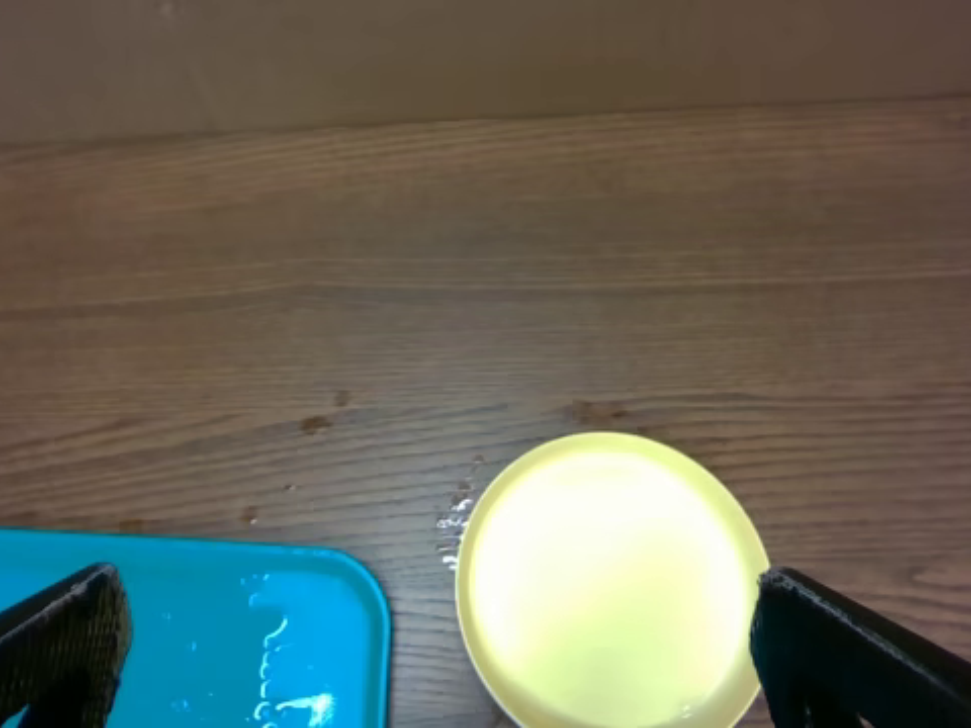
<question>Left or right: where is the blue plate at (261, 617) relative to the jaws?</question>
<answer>left</answer>
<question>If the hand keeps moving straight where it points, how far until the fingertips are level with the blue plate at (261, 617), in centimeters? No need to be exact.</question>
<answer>24 cm</answer>
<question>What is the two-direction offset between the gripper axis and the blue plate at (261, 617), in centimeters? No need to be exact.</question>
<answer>left by 11 cm, down by 25 cm</answer>
